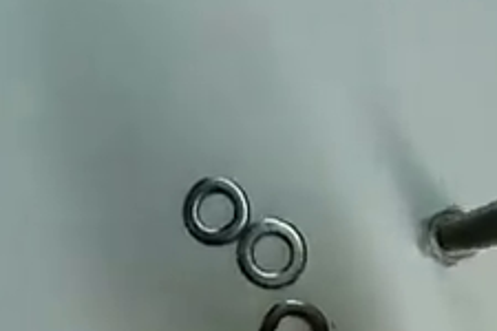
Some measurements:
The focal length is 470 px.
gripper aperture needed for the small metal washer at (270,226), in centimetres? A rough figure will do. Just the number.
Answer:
2
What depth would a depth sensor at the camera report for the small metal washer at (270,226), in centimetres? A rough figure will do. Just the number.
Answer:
13
